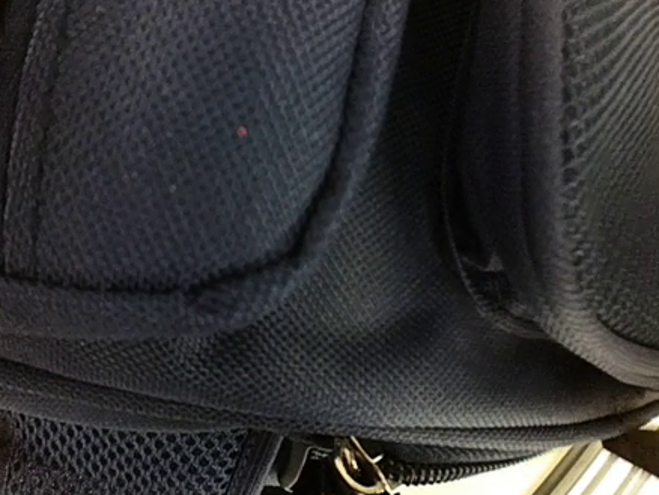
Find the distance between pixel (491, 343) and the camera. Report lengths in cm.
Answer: I'd estimate 9 cm.
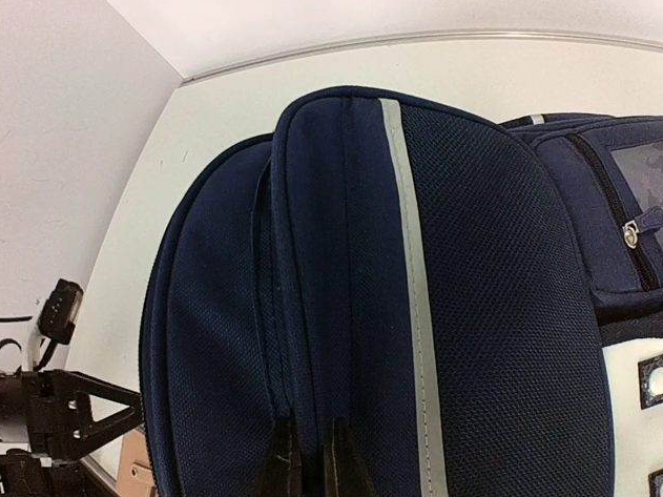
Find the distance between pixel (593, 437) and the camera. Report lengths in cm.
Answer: I'd estimate 13 cm.
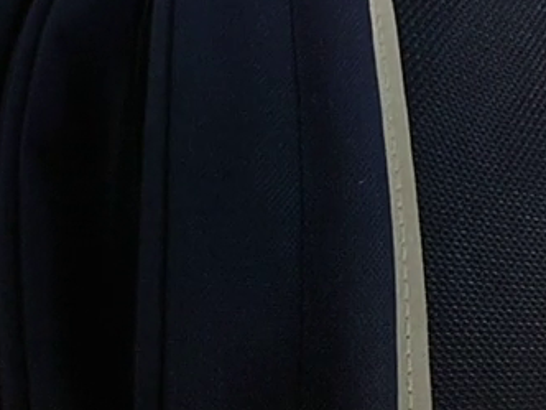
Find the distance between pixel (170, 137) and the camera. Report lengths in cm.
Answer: I'd estimate 10 cm.
